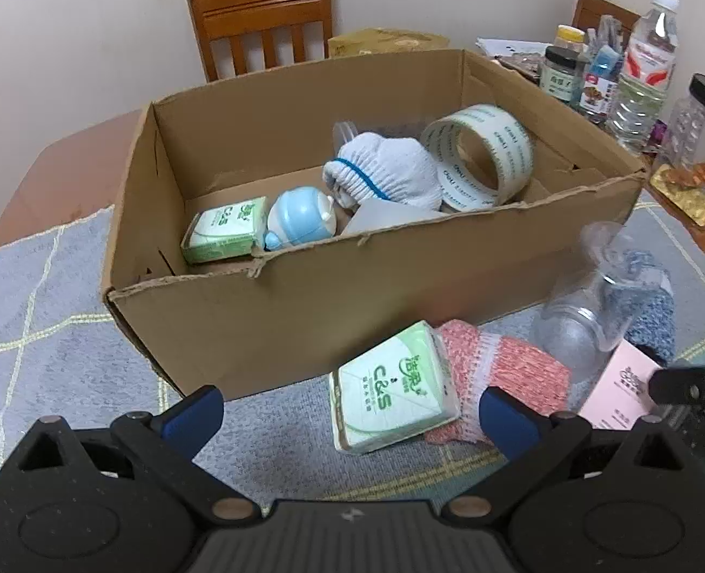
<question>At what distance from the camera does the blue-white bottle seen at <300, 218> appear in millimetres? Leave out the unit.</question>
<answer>263</answer>
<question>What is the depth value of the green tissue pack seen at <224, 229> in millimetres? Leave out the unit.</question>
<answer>274</answer>
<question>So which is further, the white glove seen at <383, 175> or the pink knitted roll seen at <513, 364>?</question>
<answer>white glove</answer>
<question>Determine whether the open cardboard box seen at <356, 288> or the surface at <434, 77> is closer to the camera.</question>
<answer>open cardboard box seen at <356, 288></answer>
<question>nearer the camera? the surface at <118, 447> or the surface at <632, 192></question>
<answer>surface at <118, 447></answer>
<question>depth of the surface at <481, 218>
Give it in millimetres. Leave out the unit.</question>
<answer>160</answer>
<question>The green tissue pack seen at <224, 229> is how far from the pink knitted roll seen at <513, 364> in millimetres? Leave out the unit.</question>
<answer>208</answer>
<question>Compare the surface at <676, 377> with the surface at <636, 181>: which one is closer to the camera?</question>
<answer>surface at <676, 377></answer>
